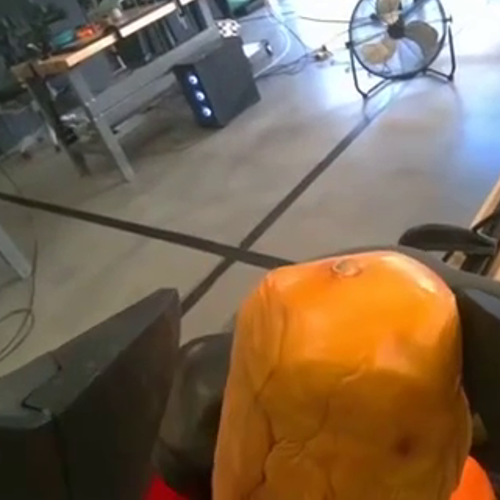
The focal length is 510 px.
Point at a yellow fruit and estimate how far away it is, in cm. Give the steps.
Location: (347, 414)
Opposite edges: (230, 375), (460, 375)
Size in the image = 460 − 230 = 230 px
True size ≈ 4.5 cm
Depth = focal length × true size / size in the image = 510 × 4.5 / 230 = 10.0 cm
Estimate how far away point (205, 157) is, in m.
3.19
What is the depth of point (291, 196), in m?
2.46
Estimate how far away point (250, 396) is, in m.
0.10
